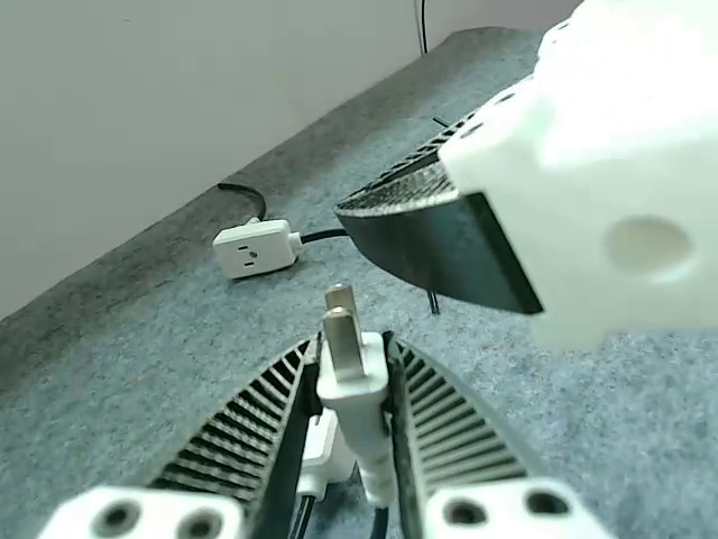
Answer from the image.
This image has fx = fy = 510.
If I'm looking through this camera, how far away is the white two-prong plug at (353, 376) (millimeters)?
Somewhere near 113 millimetres.
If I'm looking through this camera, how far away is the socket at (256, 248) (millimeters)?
Somewhere near 337 millimetres.
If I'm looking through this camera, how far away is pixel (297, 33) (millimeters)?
Somewhere near 520 millimetres.
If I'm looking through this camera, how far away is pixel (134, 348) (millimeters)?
Somewhere near 315 millimetres.
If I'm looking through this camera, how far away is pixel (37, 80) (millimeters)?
Somewhere near 374 millimetres.
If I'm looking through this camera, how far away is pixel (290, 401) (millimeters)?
Somewhere near 104 millimetres.
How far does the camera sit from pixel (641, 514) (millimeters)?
Somewhere near 165 millimetres.
